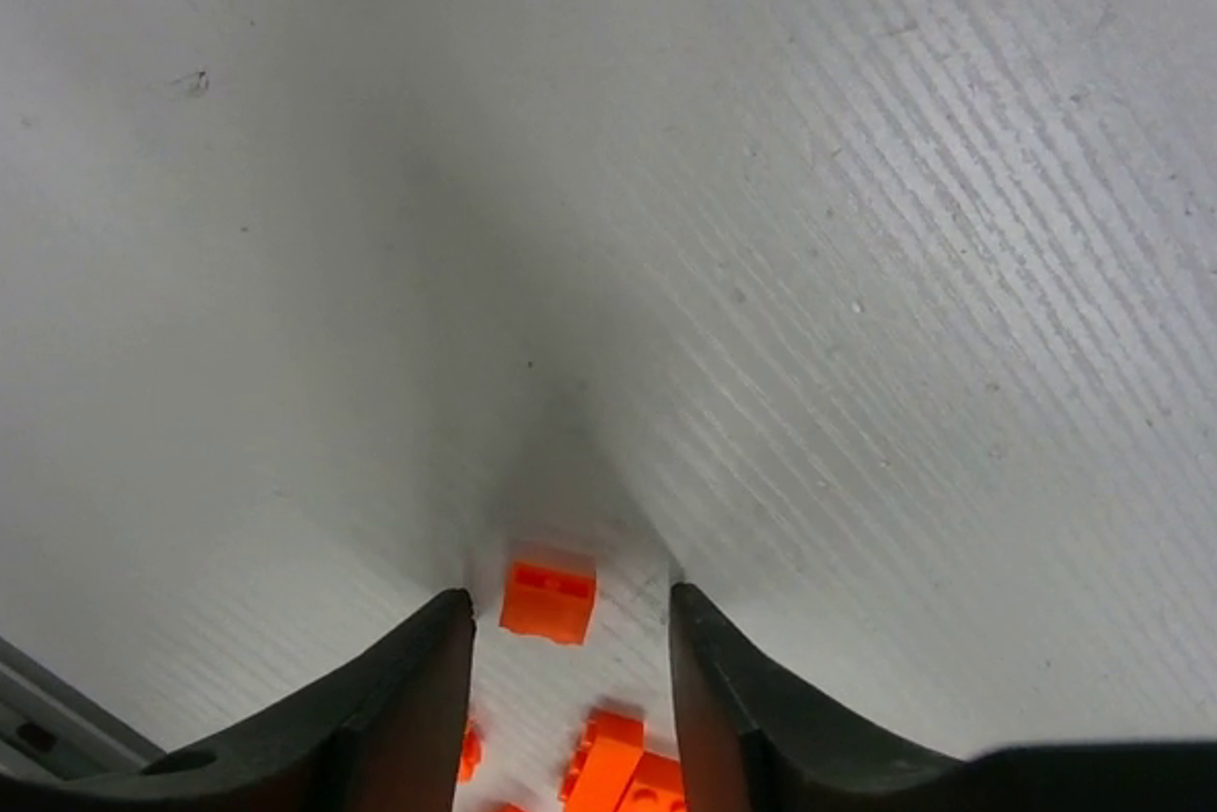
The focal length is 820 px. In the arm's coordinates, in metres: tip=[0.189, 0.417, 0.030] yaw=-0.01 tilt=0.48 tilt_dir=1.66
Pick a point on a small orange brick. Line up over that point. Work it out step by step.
Small orange brick: at (549, 599)
Where the gripper would land: (569, 604)
Error right in the image ~ -0.003 m
Error up in the image ~ 0.003 m
Image right, in the arm's axes = (cos(yaw), sin(yaw)) = (cos(-0.01), sin(-0.01)) = (1.000, -0.010)
Image up, in the arm's axes = (-sin(yaw), cos(yaw)) = (0.010, 1.000)
Move = error right * image right + error up * image up = -0.003 * (1.000, -0.010) + 0.003 * (0.010, 1.000) = (-0.003, 0.003) m
New position = tip + move = (0.189, 0.417) + (-0.003, 0.003) = (0.186, 0.420) m
Distance to move = sqrt((-0.003)**2 + 0.003**2) = 0.004 m
Lined up to begin with (within 0.02 m)? 0.004 < 0.02, so yes
